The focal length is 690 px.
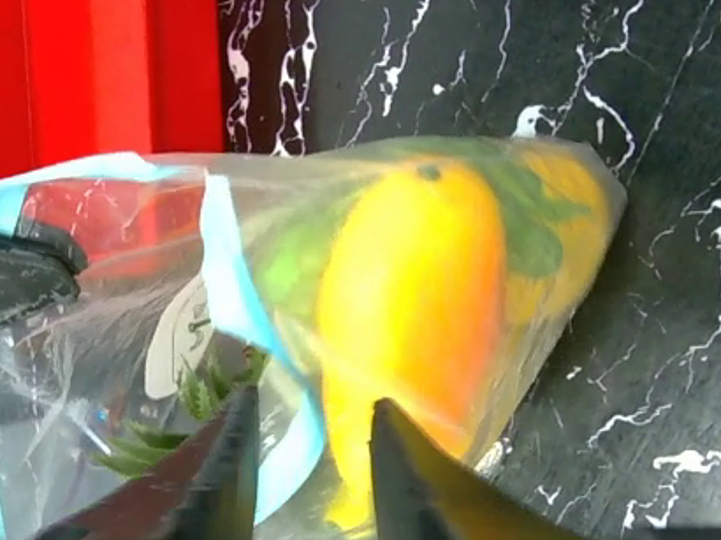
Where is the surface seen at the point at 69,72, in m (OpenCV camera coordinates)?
(-0.254, -0.172, 0.597)

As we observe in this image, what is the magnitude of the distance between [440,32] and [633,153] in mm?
123

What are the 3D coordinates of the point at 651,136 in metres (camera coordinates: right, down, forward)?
(0.128, -0.058, 0.315)

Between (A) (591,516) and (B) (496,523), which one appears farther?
(A) (591,516)

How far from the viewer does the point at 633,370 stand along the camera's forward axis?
321 mm

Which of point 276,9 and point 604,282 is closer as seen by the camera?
point 604,282

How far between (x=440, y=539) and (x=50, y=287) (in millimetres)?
128

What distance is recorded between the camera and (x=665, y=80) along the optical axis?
0.311m

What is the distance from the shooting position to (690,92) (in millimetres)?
306

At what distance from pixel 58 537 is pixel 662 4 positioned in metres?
0.324

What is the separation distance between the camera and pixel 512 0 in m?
0.352

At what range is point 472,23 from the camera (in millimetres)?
365

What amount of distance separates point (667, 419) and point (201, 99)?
33.1cm

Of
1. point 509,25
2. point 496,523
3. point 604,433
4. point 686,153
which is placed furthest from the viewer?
point 509,25

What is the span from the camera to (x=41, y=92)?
2.026 ft

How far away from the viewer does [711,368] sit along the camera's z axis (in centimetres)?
30.2

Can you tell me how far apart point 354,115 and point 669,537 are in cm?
39.2

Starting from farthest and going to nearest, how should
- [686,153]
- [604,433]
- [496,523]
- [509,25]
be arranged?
[509,25]
[604,433]
[686,153]
[496,523]

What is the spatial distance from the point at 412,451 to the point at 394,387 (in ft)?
0.261

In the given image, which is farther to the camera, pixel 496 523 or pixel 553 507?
pixel 553 507

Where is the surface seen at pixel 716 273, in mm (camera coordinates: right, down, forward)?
(150, 2, 301)

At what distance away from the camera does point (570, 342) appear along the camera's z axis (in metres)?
0.338

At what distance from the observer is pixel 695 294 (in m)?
0.306
